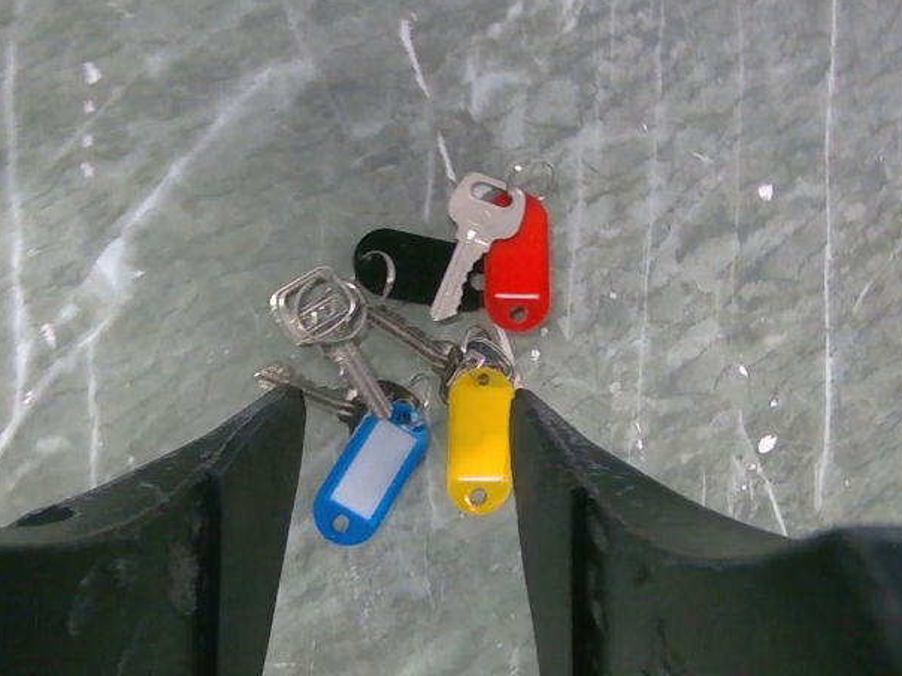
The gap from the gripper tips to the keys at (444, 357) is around 66 millimeters.
